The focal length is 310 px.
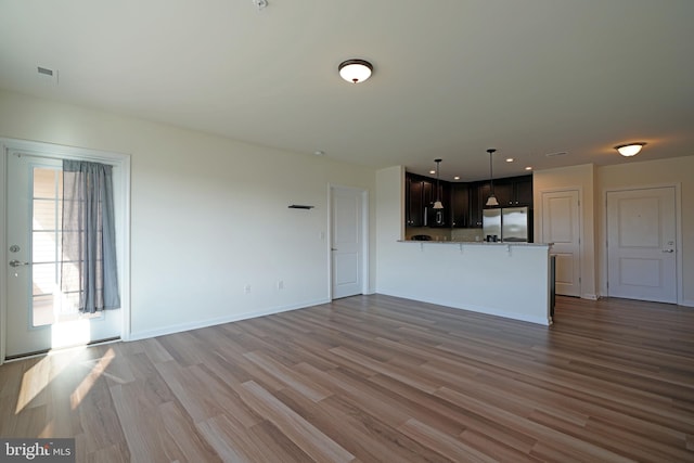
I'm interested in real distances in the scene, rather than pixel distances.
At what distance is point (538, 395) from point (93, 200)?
463 centimetres

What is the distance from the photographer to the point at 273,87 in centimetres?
288

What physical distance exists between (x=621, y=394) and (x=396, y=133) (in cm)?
345

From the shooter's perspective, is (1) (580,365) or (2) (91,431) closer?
(2) (91,431)

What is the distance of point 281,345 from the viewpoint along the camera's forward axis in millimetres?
3453

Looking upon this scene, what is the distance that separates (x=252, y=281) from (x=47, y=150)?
268 cm

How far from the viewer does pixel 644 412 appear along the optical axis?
215cm

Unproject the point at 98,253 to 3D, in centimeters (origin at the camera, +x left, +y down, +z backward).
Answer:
(272, 24, -341)

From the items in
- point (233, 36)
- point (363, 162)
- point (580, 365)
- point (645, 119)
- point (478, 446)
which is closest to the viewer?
point (478, 446)

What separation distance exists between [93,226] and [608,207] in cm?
819

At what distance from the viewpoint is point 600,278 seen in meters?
6.07

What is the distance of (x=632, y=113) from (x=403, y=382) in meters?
3.79

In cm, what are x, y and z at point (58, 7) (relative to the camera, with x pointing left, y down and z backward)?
(175, -136, -189)

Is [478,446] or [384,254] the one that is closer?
[478,446]

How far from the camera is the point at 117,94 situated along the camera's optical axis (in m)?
3.00

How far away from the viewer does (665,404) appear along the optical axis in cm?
224

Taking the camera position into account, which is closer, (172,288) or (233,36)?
(233,36)

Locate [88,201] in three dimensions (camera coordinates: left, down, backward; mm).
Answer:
(2789, -327, -3363)

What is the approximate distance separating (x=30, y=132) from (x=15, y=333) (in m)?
1.97

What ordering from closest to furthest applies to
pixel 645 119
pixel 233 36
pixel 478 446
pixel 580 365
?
pixel 478 446
pixel 233 36
pixel 580 365
pixel 645 119

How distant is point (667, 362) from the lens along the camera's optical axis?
296 cm

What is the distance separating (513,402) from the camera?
228 cm

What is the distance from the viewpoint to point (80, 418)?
6.89 ft
